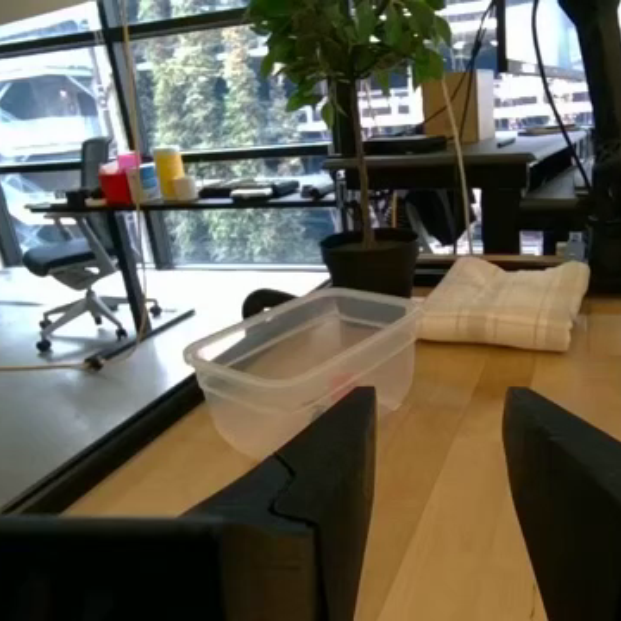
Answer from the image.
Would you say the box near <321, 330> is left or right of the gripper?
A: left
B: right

A: left

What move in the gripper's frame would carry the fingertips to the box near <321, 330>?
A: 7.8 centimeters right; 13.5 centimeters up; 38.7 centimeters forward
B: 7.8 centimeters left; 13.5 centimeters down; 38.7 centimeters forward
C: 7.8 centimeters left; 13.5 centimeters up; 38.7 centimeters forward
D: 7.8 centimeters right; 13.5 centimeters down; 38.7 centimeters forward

B: 7.8 centimeters left; 13.5 centimeters down; 38.7 centimeters forward

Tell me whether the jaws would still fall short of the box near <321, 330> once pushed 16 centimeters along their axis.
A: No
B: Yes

B: Yes

